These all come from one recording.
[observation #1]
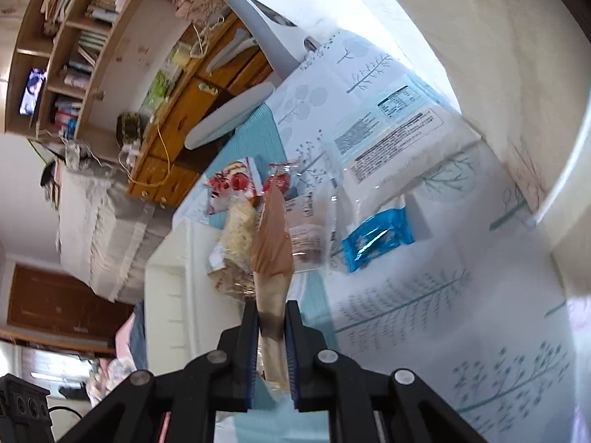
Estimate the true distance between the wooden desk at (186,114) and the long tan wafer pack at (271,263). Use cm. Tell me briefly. Straight line: 116.5 cm.
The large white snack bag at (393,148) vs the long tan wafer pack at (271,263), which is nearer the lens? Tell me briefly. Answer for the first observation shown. That would be the long tan wafer pack.
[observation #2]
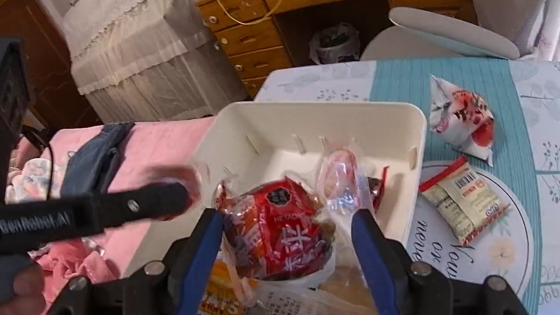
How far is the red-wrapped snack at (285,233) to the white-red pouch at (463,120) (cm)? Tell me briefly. That's roughly 23.2 cm.
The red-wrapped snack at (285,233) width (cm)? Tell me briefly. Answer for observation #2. roughly 4.8 cm
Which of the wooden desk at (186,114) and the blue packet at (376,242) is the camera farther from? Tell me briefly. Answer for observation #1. The wooden desk, I'd say.
